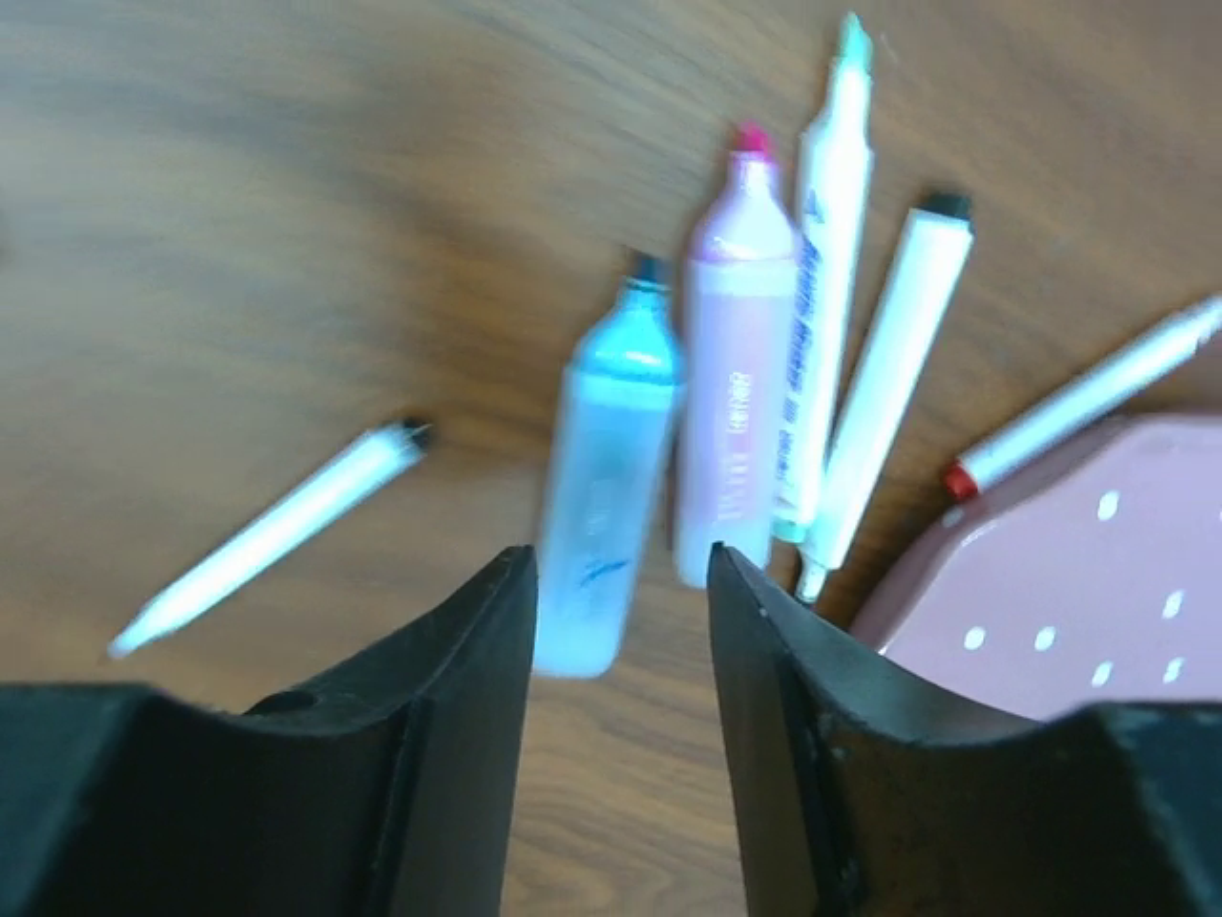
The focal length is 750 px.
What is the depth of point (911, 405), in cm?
19.5
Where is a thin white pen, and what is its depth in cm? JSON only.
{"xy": [388, 449], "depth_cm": 16.7}
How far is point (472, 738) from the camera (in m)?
0.09
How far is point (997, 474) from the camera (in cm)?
20.2
